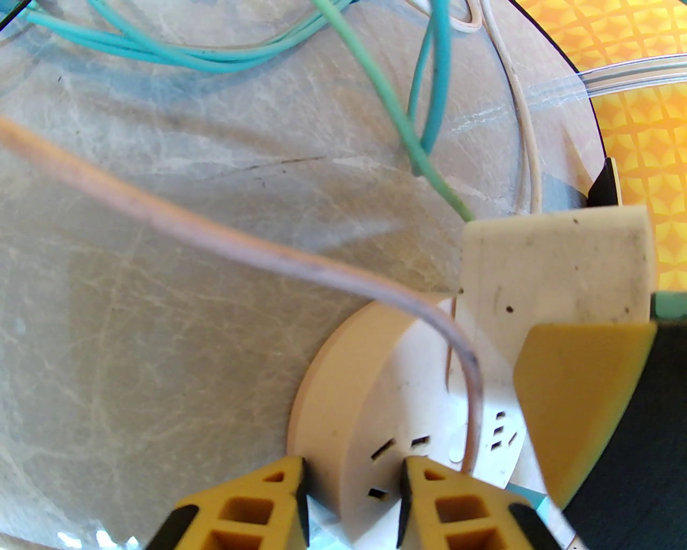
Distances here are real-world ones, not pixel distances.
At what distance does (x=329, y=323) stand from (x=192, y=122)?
73 mm

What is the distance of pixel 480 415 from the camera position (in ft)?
0.33

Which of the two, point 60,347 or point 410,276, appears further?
point 410,276

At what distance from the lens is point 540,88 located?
23.7 cm

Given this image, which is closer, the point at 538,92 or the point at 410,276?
the point at 410,276

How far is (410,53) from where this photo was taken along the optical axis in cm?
13.8

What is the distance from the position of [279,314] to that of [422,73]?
0.13 meters

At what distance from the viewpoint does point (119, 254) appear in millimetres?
75

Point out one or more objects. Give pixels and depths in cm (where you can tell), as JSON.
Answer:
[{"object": "pinkish cable", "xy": [213, 237]}, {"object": "round white socket", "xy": [333, 385], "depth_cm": 9.3}]

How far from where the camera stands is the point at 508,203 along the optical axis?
0.18m

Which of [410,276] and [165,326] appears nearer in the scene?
[165,326]

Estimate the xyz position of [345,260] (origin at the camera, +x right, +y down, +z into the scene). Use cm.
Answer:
(0.1, -0.9, 11.5)

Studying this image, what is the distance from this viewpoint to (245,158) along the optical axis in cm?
9.5

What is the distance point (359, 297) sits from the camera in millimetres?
117

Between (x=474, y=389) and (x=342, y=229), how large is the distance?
6.4 centimetres

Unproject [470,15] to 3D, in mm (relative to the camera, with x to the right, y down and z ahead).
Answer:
(88, -188, 180)

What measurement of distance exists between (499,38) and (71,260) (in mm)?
287

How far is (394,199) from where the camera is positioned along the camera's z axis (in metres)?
0.13
